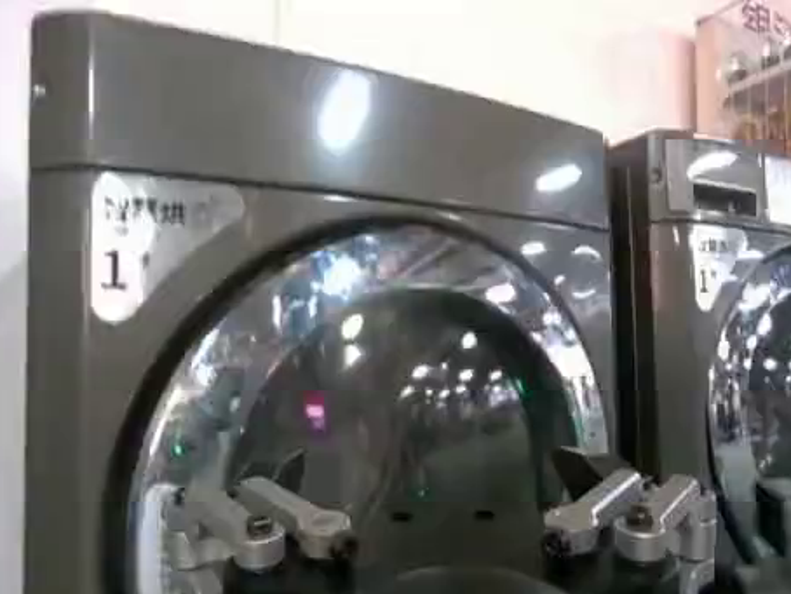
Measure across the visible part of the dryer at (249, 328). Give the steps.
True span ~ 63.0 cm
Endpoints: (28, 326), (611, 333)
Apparent span = sqrt((611 - 28)**2 + (333 - 326)**2) = 583 px
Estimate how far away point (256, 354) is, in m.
0.525
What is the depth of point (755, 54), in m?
2.266
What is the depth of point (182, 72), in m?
0.507
